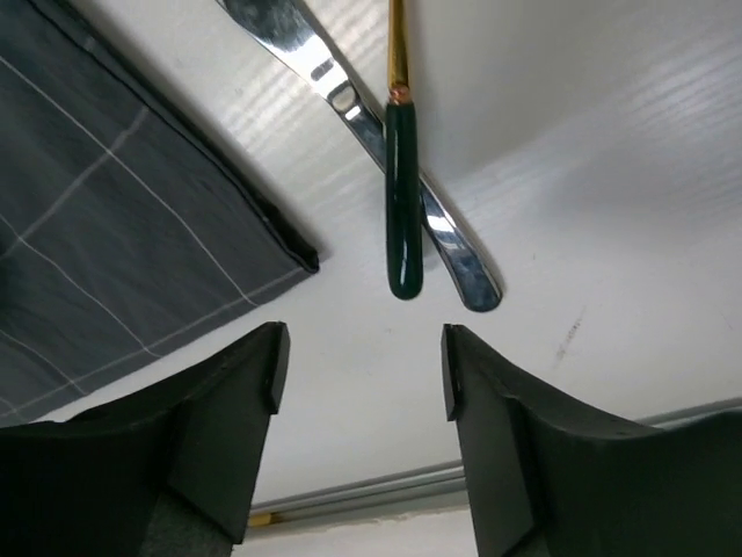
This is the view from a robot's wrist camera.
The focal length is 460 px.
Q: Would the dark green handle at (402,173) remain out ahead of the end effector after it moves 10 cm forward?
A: no
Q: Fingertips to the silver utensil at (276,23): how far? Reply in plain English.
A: The silver utensil at (276,23) lies roughly 108 mm from the fingertips.
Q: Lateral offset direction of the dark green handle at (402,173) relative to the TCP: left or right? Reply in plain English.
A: Relative to the gripper, the dark green handle at (402,173) is on the right.
